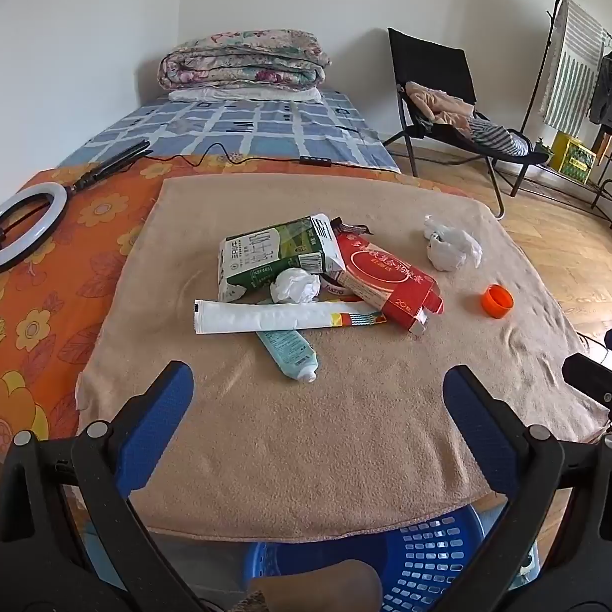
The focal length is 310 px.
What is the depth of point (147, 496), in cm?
17.3
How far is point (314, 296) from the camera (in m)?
0.35
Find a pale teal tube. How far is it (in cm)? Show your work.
Pixel: (293, 354)
Edge pixels: (276, 362), (307, 342)
Apparent size = √((307 - 276)² + (362 - 342)²) = 37 px
Actual size ≈ 3.5 cm
Depth = focal length · actual size / apparent size = 310 · 3.5 / 37 = 29.3 cm
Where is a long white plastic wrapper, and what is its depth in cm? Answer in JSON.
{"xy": [213, 316], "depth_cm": 27.1}
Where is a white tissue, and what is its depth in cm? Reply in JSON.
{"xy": [293, 287], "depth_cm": 28.2}
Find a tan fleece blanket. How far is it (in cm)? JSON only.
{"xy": [268, 455], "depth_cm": 22.0}
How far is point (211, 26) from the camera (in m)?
1.23
